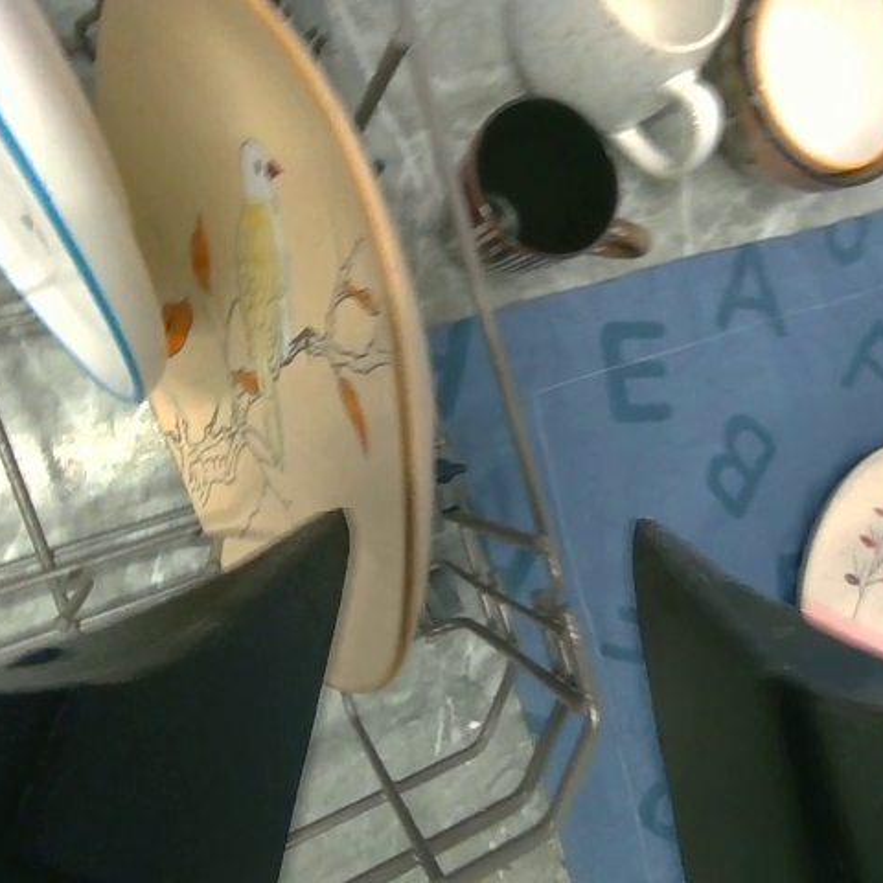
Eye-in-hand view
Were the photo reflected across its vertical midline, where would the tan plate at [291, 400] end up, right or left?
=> Right.
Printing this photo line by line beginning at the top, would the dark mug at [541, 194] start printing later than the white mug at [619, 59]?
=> Yes.
